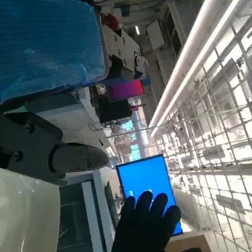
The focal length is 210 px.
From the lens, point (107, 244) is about 4 feet away.
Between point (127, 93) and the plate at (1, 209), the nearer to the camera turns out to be the plate at (1, 209).
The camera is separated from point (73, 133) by 8 feet.
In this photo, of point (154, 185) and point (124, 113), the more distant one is point (124, 113).
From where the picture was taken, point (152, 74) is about 17 feet away.
